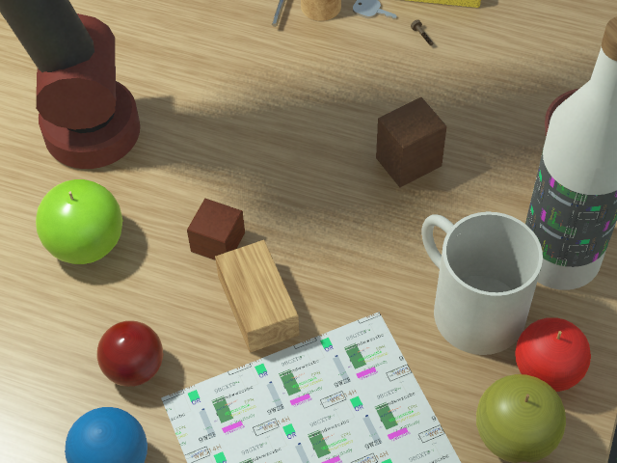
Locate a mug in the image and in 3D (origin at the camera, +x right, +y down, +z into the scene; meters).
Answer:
[484, 266], at (0.160, 0.032, 1.076)

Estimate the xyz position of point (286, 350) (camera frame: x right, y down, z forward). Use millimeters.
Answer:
(-19, 106, 1055)

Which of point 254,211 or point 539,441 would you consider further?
point 254,211

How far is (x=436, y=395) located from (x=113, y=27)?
1.783 ft

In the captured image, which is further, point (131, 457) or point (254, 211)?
point (254, 211)

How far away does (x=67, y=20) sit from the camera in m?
1.043

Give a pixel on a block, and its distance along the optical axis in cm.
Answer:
(257, 295), 104.4 cm

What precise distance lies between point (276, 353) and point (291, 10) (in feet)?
1.372

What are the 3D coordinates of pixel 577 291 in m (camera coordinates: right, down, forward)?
(0.246, 0.055, 1.083)

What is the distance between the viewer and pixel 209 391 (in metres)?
1.034

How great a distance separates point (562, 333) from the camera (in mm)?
994

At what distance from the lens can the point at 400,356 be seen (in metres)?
1.049

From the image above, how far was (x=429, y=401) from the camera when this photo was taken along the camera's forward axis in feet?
3.363

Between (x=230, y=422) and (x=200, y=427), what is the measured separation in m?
0.027

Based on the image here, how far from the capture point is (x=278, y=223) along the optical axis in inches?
44.52

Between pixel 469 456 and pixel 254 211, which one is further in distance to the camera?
pixel 254 211

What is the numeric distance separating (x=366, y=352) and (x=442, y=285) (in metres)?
0.098

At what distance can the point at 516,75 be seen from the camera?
1.228 m

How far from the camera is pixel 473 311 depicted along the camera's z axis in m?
0.990
